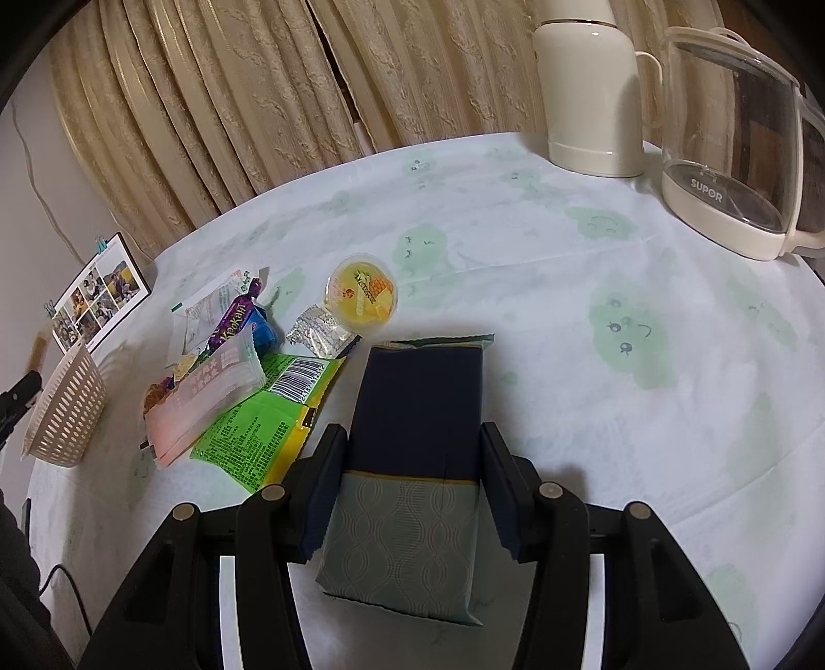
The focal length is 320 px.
Moving the purple bar over to the yellow jelly cup requires a horizontal shift in the frame to the right.
For the yellow jelly cup to get to the pink packet located at column 205, row 397, it must be dragged across the image to the left.
For the silver sachet located at column 322, row 330 to end up where the green packet located at column 258, row 428 is, the camera-frame move is 0.02 m to the left, 0.05 m down and 0.05 m back.
Sliding the green packet located at column 258, row 428 over to the purple bar would move it in the image in this vertical direction: up.
The yellow jelly cup is the target; the vertical direction the pink packet located at column 205, row 397 needs to travel in the image is up.
